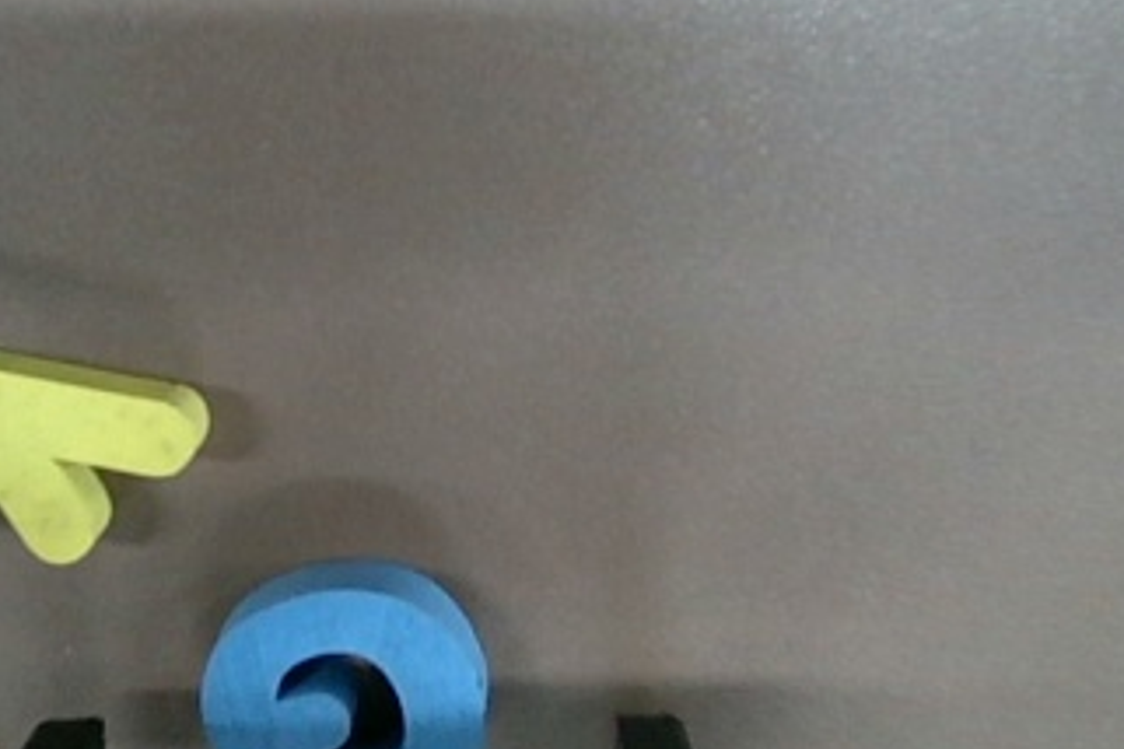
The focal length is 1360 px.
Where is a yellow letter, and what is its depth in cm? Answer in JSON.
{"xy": [40, 442], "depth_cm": 14.4}
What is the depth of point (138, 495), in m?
0.153
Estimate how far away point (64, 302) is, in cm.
14.8
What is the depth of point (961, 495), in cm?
15.0
